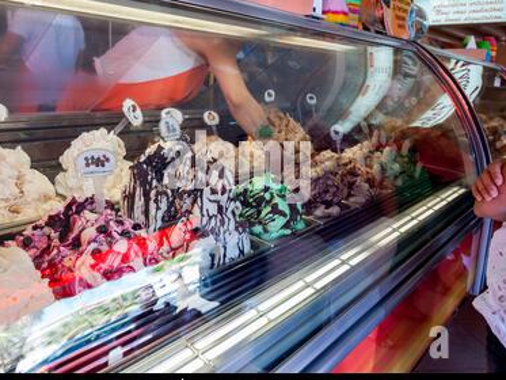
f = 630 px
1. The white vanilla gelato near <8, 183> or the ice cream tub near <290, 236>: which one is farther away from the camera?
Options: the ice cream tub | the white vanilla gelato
the ice cream tub
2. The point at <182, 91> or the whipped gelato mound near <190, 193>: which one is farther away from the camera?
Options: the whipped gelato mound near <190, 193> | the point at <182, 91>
the point at <182, 91>
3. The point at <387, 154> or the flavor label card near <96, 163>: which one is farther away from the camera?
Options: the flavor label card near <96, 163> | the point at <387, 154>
the point at <387, 154>
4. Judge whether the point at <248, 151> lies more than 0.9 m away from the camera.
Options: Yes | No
Yes
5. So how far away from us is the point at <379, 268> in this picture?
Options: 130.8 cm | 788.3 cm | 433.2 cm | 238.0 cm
130.8 cm
